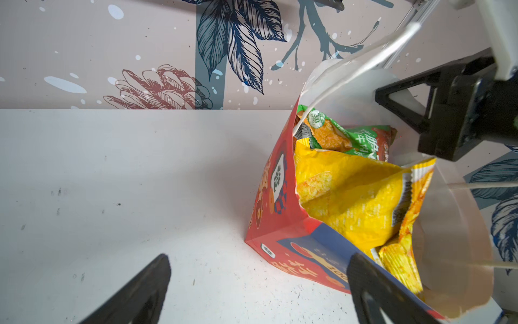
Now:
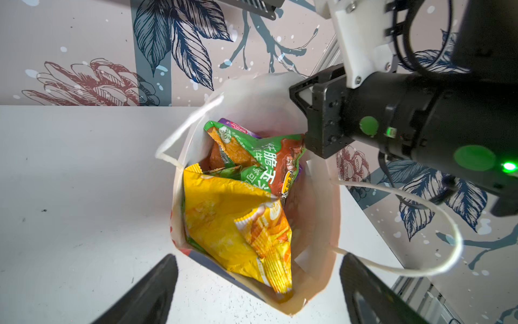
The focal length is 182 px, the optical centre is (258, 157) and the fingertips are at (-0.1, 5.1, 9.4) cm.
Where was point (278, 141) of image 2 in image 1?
[368, 129]
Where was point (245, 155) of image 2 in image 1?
[335, 142]
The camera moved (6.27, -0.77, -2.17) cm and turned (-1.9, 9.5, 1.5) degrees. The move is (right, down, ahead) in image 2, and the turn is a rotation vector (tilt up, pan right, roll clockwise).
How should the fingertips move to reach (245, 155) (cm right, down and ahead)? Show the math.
Match in image 1: (335, 142)
Lens distortion: small
Corrected for the turn = (335, 142) rotated by (1.9, -9.5, -1.5) degrees = (301, 135)
Shift in x = 301 - 245 = 56 px
Pixels from centre = 301 - 258 = 43 px
Depth = (focal length * move right - pixels from centre * move ahead) / shift = (182 * 6.27 - 43 * (-2.17)) / 56 = (1141.14 - (-93.31)) / 56 = 1234.45 / 56 = 22.0 cm
Right of the camera = (x - centre x) * depth / focal length = (245 - 258) * 22.0 / 182 = -1.6 cm
Down from the camera = (y - centre y) * depth / focal length = (155 - 157) * 22.0 / 182 = -0.2 cm
From the fingertips = (right, down, depth) - fingertips = (-1.6, -0.2, 22.0) - (-0.1, 5.1, 9.4) = (-1.5, -5.3, 12.6) cm
If I closed now, would that point be between the fingertips? no
